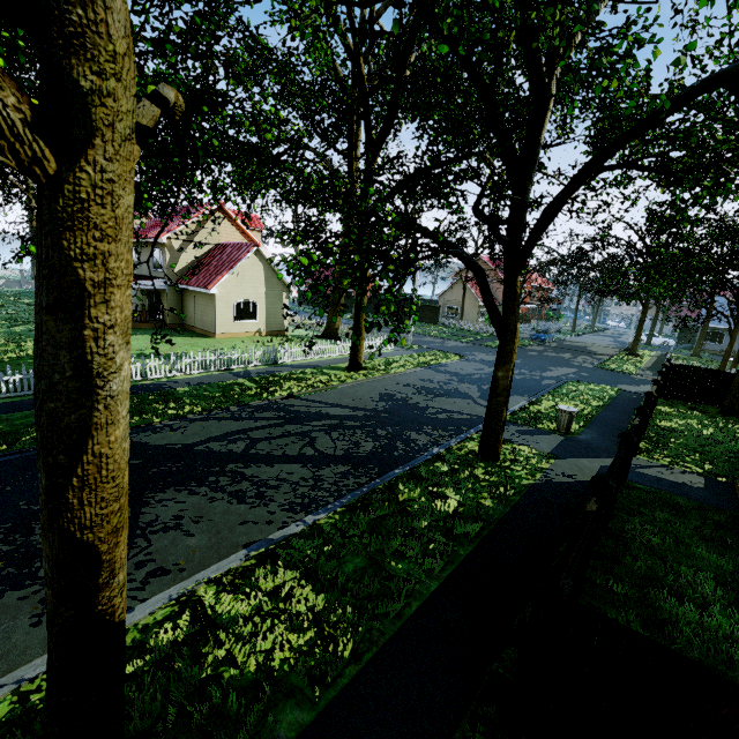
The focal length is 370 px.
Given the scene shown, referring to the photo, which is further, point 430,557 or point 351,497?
point 351,497

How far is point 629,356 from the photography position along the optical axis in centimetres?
3688

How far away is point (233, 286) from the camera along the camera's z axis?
2545 centimetres

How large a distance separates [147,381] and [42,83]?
15.4 meters

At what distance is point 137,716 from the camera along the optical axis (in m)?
4.02

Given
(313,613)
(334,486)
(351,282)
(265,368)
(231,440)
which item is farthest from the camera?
(265,368)

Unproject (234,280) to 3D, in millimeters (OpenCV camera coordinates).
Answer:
(-9249, -6153, 25406)

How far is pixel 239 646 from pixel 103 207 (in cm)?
539

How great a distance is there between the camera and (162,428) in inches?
454

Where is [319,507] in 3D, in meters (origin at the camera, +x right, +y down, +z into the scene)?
(-1.14, 3.13, 8.38)

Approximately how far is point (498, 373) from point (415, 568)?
624 cm

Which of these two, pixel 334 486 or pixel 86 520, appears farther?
pixel 334 486

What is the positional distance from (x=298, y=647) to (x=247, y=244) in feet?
85.4

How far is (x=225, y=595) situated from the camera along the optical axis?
576 cm

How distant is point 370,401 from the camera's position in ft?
52.4

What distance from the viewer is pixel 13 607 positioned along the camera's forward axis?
5.36m

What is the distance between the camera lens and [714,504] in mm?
9617

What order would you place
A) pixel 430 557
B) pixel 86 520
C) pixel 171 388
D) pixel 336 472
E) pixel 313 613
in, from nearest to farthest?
1. pixel 86 520
2. pixel 313 613
3. pixel 430 557
4. pixel 336 472
5. pixel 171 388

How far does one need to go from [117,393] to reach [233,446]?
8.81 meters

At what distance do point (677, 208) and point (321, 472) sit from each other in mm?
11827

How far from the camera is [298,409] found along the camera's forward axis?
46.7 ft

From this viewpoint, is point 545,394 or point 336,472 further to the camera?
point 545,394

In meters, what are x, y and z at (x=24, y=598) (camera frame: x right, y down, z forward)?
(-5.14, 3.42, 5.51)
